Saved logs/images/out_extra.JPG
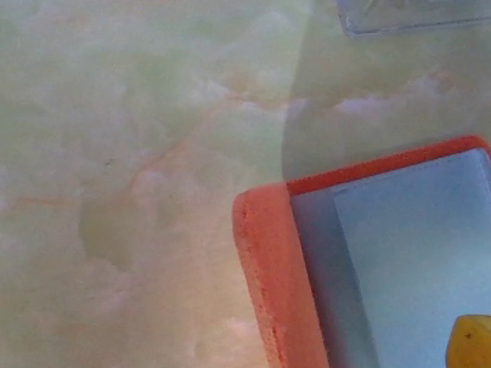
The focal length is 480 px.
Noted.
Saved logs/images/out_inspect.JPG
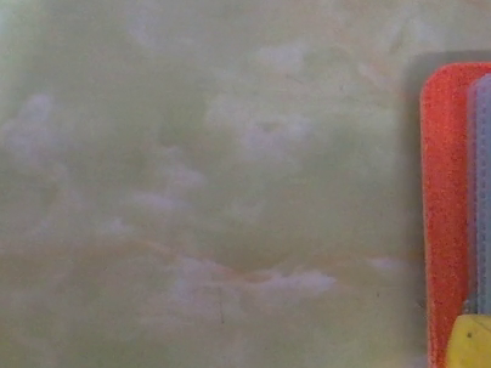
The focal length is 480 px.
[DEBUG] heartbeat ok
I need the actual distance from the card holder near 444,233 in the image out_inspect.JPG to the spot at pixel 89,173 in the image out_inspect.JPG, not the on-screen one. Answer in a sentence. The distance separating the card holder near 444,233 in the image out_inspect.JPG and the spot at pixel 89,173 in the image out_inspect.JPG is roughly 76 millimeters.
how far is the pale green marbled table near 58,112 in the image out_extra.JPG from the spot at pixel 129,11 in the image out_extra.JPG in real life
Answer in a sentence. A string stretched from the spot at pixel 129,11 in the image out_extra.JPG to the pale green marbled table near 58,112 in the image out_extra.JPG would measure 36 millimeters.
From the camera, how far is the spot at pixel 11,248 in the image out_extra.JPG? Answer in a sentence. The z-distance from the camera to the spot at pixel 11,248 in the image out_extra.JPG is 120 millimeters.
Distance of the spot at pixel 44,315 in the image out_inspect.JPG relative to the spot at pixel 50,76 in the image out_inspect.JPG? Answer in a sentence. The distance of the spot at pixel 50,76 in the image out_inspect.JPG from the spot at pixel 44,315 in the image out_inspect.JPG is about 49 millimeters.
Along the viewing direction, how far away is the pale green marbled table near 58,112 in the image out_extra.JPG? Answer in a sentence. In camera coordinates, the pale green marbled table near 58,112 in the image out_extra.JPG has a depth of 126 millimeters.
